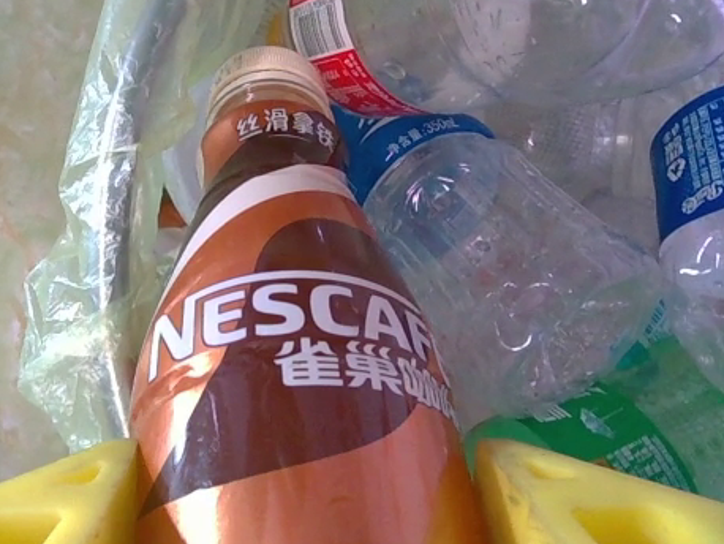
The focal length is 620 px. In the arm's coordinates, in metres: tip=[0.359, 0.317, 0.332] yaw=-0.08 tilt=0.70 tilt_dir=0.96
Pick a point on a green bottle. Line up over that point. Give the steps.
Green bottle: at (653, 423)
Where the gripper would land: (316, 468)
Offset right in the picture ≈ 0.121 m
Offset up in the picture ≈ -0.008 m, after correcting for the viewing angle (in raw pixels, the point is above the landing spot)
Picture right, in the arm's axes = (cos(yaw), sin(yaw)) = (cos(-0.08), sin(-0.08)) = (0.997, -0.080)
Picture up, in the arm's axes = (-sin(yaw), cos(yaw)) = (0.080, 0.997)
Move = offset right × picture right + offset up × picture up = 0.121 × (0.997, -0.080) + (-0.008) × (0.080, 0.997) = (0.120, -0.018) m
Target = tip + move = (0.359, 0.317) + (0.120, -0.018) = (0.479, 0.299) m
Length of the move = √(0.120² + (-0.018)²) = 0.121 m
Already lined up (within 0.02 m)? 0.121 ≥ 0.02, so no
